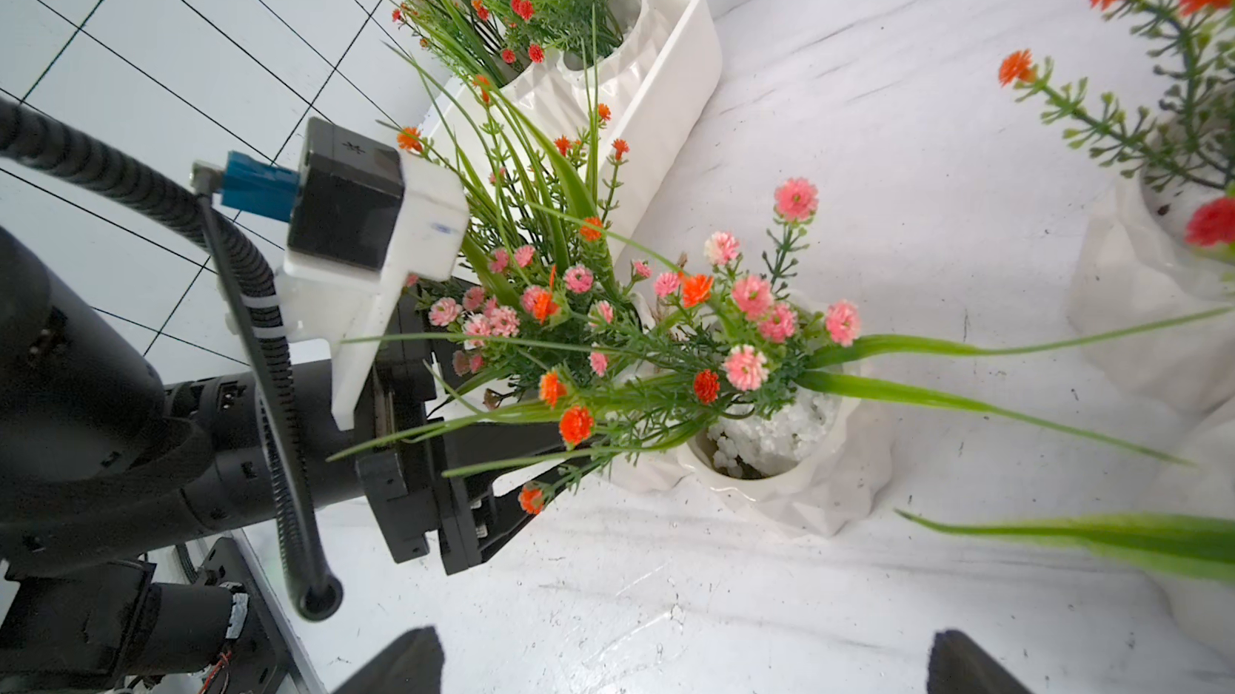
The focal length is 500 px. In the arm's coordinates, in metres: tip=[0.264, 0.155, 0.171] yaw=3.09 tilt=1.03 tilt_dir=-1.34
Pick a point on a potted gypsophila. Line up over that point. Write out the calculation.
Potted gypsophila: pixel (1222, 146)
Going straight down, the gripper lands at: (836, 665)
Offset right in the image ≈ 0.140 m
Offset up in the image ≈ 0.115 m
Image right, in the arm's axes = (cos(yaw), sin(yaw)) = (cos(3.09), sin(3.09)) = (-0.999, 0.052)
Image up, in the arm's axes = (-sin(yaw), cos(yaw)) = (-0.052, -0.999)
Move = offset right × image right + offset up × image up = 0.140 × (-0.999, 0.052) + 0.115 × (-0.052, -0.999) = (-0.146, -0.108) m
Target = tip + move = (0.264, 0.155) + (-0.146, -0.108) = (0.118, 0.047) m
Distance to move = √((-0.146)² + (-0.108)²) = 0.182 m
Lined up before the move (within 0.02 m)? 0.182 ≥ 0.02, so no
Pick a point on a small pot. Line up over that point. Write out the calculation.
Small pot: pixel (817, 495)
Going straight down, the gripper lands at: (836, 665)
Offset right in the image ≈ 0.011 m (as if seen from straight overhead; perspective puts the point's pixel left of the landing spot)
Offset up in the image ≈ 0.052 m
Image right, in the arm's axes = (cos(yaw), sin(yaw)) = (cos(3.09), sin(3.09)) = (-0.999, 0.052)
Image up, in the arm's axes = (-sin(yaw), cos(yaw)) = (-0.052, -0.999)
Move = offset right × image right + offset up × image up = 0.011 × (-0.999, 0.052) + 0.052 × (-0.052, -0.999) = (-0.014, -0.051) m
Target = tip + move = (0.264, 0.155) + (-0.014, -0.051) = (0.250, 0.104) m
Distance to move = √((-0.014)² + (-0.051)²) = 0.053 m
Lined up before the move (within 0.02 m)? 0.053 ≥ 0.02, so no
